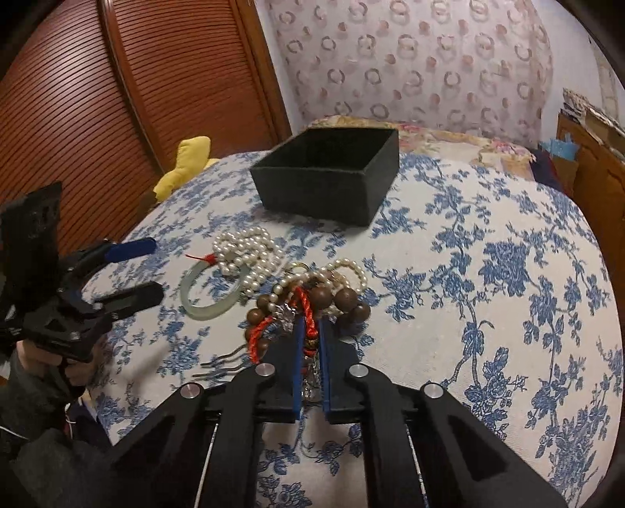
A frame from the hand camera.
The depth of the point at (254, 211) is 28 centimetres.
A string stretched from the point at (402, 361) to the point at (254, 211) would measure 23 centimetres.
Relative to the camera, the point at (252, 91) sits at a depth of 102 centimetres.
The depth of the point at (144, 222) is 36 centimetres.
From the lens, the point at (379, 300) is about 16 centimetres away.
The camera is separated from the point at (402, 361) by 13 centimetres.
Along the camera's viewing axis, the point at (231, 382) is 7 centimetres out.
